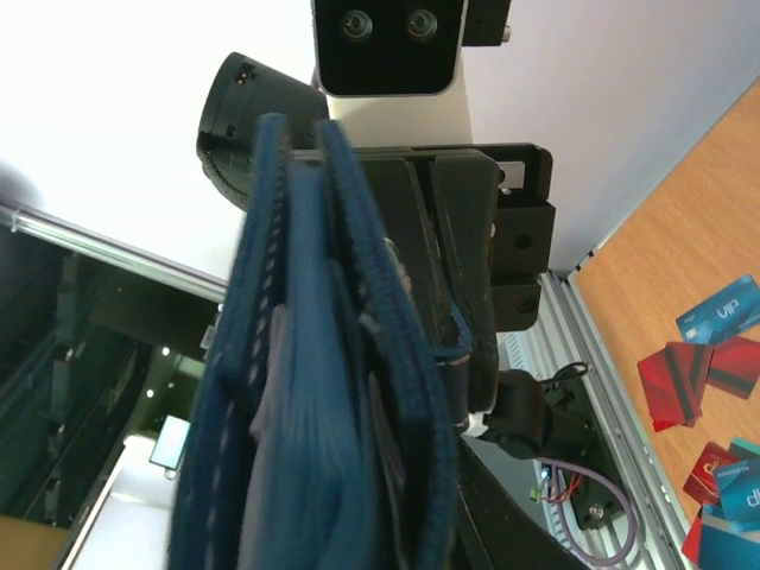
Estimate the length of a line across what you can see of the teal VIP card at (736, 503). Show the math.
Real size ~ 5.5 cm
Opposite edges: (736, 463), (736, 532)
Size in the image = 532 - 463 = 69 px
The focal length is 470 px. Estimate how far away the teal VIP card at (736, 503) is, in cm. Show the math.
Depth = focal length * real size / size in the image = 470 * 5.5 / 69 = 37.5 cm
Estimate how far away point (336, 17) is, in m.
0.131
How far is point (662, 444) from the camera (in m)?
0.475
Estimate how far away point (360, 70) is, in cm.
14.1
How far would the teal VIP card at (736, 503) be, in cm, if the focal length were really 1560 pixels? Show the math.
Depth = focal length * real size / size in the image = 1560 * 5.5 / 69 = 124.3 cm
